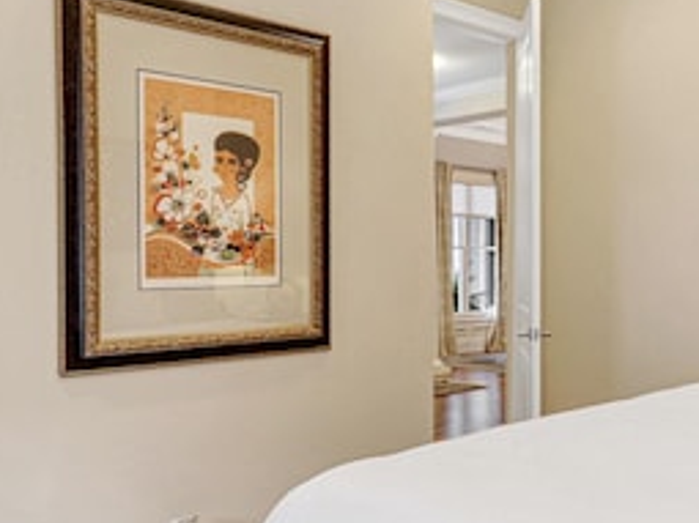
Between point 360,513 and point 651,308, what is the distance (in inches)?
101

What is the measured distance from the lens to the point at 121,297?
2.57 m

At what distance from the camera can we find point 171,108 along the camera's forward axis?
105 inches

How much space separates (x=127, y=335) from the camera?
8.45 ft

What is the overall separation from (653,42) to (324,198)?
5.89 feet

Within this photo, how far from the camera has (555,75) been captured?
4090 mm

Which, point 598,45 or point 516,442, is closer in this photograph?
point 516,442

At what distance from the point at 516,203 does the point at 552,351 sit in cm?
92

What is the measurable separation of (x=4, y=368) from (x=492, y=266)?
321 inches

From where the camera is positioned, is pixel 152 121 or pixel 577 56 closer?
pixel 152 121

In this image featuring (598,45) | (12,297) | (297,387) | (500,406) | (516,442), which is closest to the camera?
(516,442)

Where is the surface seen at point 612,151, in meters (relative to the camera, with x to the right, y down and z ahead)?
(1.29, -0.53, 3.79)

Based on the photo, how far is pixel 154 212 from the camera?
2.62 meters

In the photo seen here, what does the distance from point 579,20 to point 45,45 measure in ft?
8.38

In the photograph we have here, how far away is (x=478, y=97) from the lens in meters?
6.87

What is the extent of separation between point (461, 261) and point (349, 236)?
6.74 metres

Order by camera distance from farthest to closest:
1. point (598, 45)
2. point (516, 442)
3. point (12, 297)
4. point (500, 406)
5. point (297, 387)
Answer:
1. point (500, 406)
2. point (598, 45)
3. point (297, 387)
4. point (12, 297)
5. point (516, 442)

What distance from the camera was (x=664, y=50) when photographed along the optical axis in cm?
356

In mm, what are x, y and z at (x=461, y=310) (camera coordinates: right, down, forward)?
(1410, 603, 9777)

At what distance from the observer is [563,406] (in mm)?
4026

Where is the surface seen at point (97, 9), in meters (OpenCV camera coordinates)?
(-0.69, -0.72, 2.52)

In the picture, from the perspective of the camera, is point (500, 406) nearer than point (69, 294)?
No

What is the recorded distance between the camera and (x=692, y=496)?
135 centimetres
